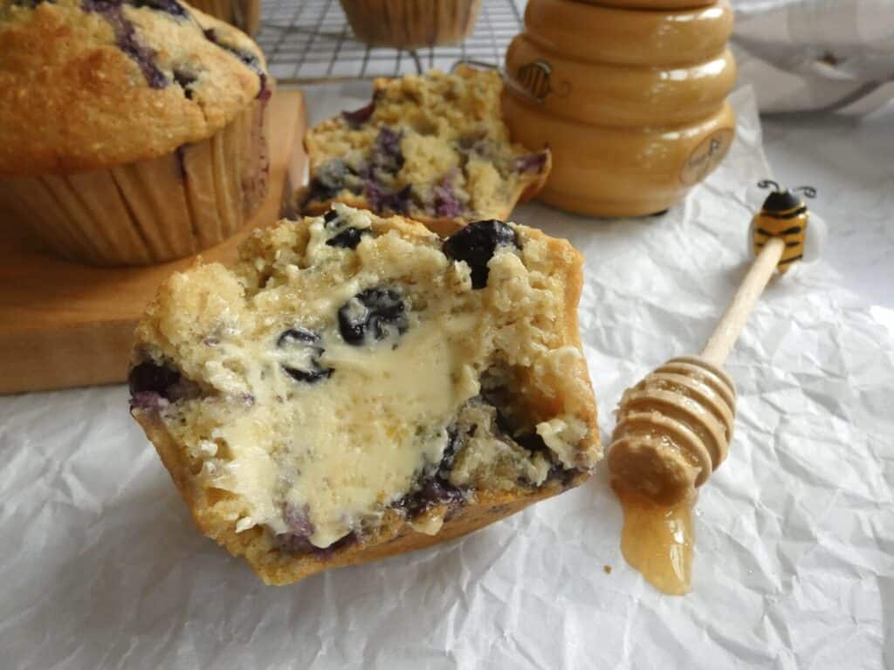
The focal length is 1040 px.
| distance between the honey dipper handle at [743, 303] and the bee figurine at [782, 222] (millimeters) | 28 |
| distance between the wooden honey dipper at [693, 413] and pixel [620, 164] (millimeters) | 78 |
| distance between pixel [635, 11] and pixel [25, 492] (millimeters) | 154 |
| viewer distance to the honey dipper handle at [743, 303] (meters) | 0.214 |
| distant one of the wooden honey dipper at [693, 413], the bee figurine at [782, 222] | bee figurine |
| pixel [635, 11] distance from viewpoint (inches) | 8.7 |
